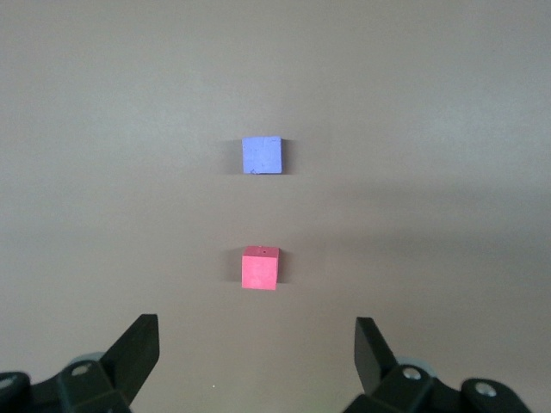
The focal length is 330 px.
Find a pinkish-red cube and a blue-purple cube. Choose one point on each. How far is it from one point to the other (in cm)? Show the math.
Pinkish-red cube: at (260, 268), depth ≈ 57.4 cm
Blue-purple cube: at (263, 157), depth ≈ 54.2 cm
Difference in the image plane ≈ 18.6 cm
Depth difference = 57.4 − 54.2 = 3.2 cm
Distance = √(difference in the image plane² + depth difference²) = √(18.6² + 3.2²) = 18.9 cm
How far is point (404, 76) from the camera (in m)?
0.564
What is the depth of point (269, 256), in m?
0.577
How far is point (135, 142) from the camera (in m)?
0.604
